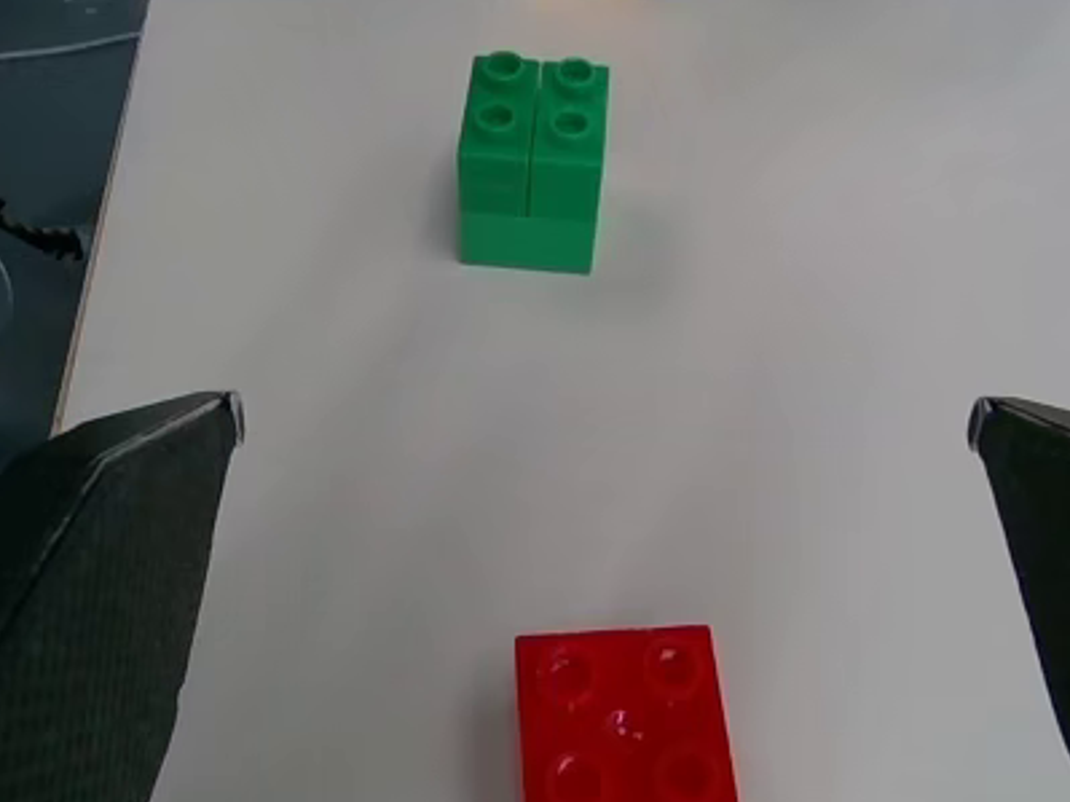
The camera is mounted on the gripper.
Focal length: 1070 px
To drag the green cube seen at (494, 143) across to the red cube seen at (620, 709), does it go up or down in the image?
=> down
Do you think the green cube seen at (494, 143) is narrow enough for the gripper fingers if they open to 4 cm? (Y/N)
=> Y
